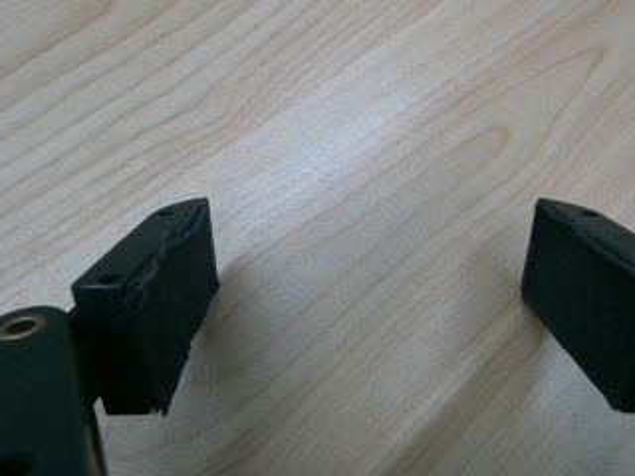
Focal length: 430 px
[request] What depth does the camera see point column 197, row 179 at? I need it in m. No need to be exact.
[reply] I'd say 0.12 m.
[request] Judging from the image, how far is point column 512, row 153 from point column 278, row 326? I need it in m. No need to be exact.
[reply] Straight line: 0.08 m.
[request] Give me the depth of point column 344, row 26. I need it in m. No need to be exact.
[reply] Point column 344, row 26 sits about 0.14 m away.
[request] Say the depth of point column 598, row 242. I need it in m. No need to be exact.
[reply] About 0.07 m from the camera.
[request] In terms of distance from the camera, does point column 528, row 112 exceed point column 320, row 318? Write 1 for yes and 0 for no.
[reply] 1
